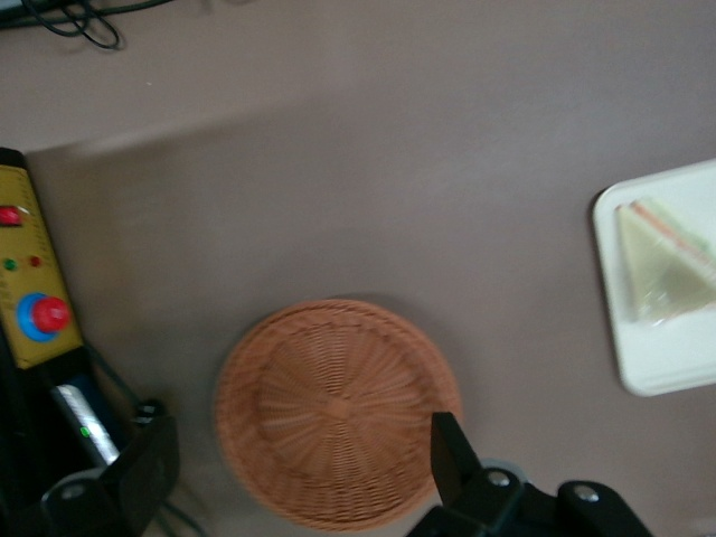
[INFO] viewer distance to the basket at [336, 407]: 552 mm
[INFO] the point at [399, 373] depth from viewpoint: 544 mm
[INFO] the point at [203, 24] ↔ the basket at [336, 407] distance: 494 mm
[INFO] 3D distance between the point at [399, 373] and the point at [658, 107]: 436 mm
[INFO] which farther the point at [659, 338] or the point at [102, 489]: the point at [659, 338]
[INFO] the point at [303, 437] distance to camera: 555 mm
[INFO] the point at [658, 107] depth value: 500 mm
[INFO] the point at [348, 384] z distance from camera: 548 mm
